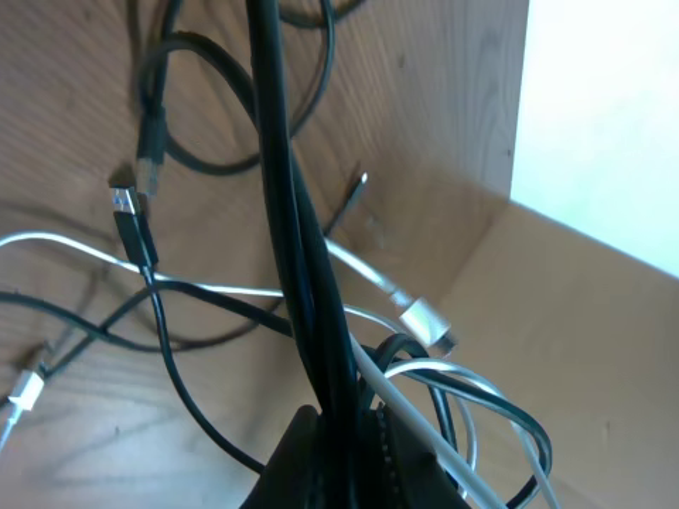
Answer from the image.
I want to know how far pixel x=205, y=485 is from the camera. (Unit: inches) The depth of pixel x=205, y=485 is 18.9 inches.
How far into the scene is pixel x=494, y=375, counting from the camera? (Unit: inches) The range from the camera to pixel x=494, y=375 is 33.2 inches.
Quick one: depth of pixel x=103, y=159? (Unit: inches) Along the camera's viewing axis, pixel x=103, y=159 is 7.9 inches out.
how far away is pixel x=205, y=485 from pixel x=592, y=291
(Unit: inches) The distance separating pixel x=592, y=291 and pixel x=205, y=485 is roughly 28.7 inches.
